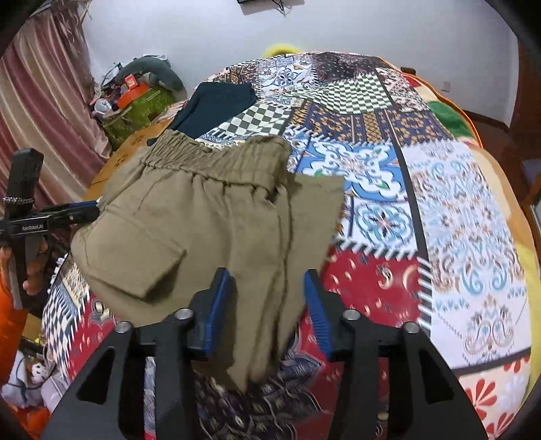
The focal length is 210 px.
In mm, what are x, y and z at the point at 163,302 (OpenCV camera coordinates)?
(-66, 50, 119)

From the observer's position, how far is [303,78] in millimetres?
512

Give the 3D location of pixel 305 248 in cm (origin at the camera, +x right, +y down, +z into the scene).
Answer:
(3.0, 1.8, 15.0)

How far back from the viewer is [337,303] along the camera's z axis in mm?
84

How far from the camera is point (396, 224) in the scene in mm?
168

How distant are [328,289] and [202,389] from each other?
0.349 feet

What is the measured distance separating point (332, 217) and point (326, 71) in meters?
0.555

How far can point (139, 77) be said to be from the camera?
3.638ft

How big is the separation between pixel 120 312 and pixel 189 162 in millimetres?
151

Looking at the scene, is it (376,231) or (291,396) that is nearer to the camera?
(291,396)

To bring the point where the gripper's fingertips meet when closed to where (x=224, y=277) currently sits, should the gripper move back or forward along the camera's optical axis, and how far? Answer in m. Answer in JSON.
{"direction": "back", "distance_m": 0.023}

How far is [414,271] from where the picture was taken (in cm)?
12.9

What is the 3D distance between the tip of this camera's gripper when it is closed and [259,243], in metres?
0.028

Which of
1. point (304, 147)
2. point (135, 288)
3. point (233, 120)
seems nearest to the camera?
point (135, 288)

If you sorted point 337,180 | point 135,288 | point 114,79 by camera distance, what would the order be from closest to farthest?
point 135,288 < point 337,180 < point 114,79

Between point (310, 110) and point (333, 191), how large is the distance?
23.1cm

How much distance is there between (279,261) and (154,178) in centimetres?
13.7

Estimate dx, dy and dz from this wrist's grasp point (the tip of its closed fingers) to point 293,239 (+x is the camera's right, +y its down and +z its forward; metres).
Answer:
(0.021, -0.026, 0.025)

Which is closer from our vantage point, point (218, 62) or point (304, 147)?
point (304, 147)

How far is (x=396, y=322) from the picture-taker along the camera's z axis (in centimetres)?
11.3

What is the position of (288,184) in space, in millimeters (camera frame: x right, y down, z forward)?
(22, -36, 187)

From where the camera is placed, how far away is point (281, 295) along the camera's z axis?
0.126 meters

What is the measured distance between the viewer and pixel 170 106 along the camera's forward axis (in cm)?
99.1

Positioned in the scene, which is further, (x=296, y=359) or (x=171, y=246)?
(x=171, y=246)

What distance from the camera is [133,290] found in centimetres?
11.7

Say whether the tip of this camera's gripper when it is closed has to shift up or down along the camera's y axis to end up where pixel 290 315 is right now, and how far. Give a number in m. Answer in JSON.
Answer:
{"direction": "down", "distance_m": 0.020}

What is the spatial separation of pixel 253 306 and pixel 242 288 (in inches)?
0.54
